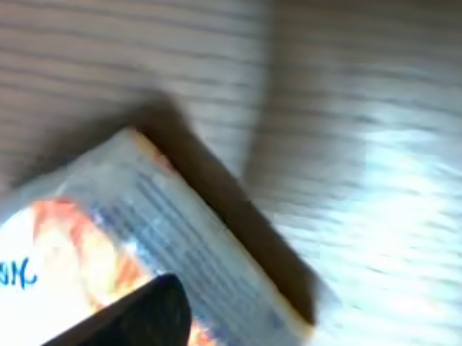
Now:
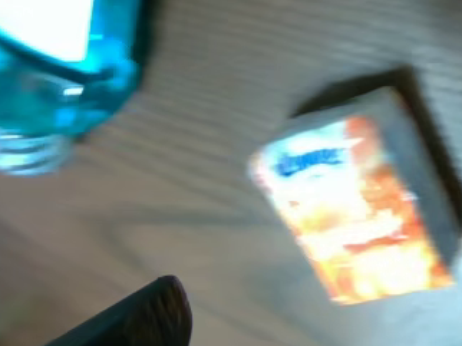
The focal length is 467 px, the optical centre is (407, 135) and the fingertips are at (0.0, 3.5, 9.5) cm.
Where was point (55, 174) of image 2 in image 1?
out of view
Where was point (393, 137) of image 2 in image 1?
[135, 213]
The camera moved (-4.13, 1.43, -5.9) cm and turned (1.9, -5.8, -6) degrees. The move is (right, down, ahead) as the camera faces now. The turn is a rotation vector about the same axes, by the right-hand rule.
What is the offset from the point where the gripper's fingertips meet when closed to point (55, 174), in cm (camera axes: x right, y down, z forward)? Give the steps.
Same point in image 1: out of view, so can't triangulate
Depth by eye: about 23.3 cm
Right of the camera: about -17.8 cm
Down from the camera: about 1.9 cm
From the fingertips = (right, down, depth) - fingertips = (-17.8, 1.9, 23.3) - (0.0, 3.5, 9.5) = (-17.8, -1.6, 13.8) cm
Between the fingers? no
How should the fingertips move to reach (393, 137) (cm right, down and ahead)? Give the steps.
Same point in image 1: (135, 213)
Lens distortion: small
Without the rotation = (135, 213) rotated by (-1.9, 5.8, 6) degrees = (187, 199)
Disparity in x = 187 - 393 = -206 px
Pixels from centre = 187 - 407 = -220 px
Depth = (focal length * move right - pixels from centre * move ahead) / disparity = (467 * (-4.13) - (-220) * (-5.9)) / (-206) = (-1928.71 - 1298) / (-206) = -3226.71 / (-206) = 15.7 cm
Right of the camera = (x - centre x) * depth / focal length = (393 - 407) * 15.7 / 467 = -0.5 cm
Down from the camera = (y - centre y) * depth / focal length = (137 - 135) * 15.7 / 467 = 0.1 cm
From the fingertips = (right, down, depth) - fingertips = (-0.5, 0.1, 15.7) - (0.0, 3.5, 9.5) = (-0.5, -3.4, 6.2) cm
Between the fingers? no
